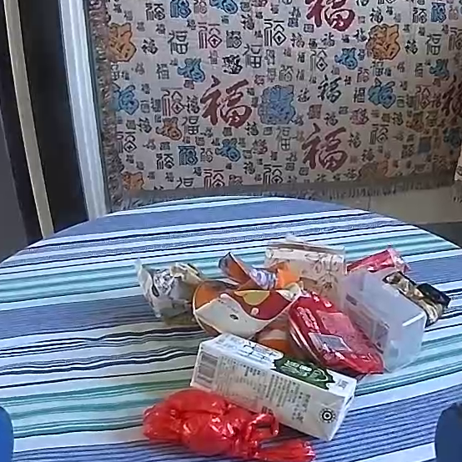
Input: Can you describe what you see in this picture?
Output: A pile of empty packaging, including a white carton, crumpled wrappers and a clear plastic container, sits on a striped tablecloth in front of a hanging cloth covered in Chinese characters.
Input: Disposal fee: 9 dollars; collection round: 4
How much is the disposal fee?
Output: 9 dollars
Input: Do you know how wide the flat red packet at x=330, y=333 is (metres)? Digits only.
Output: 0.084
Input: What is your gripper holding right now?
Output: Nothing
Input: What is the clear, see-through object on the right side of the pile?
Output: A plastic container
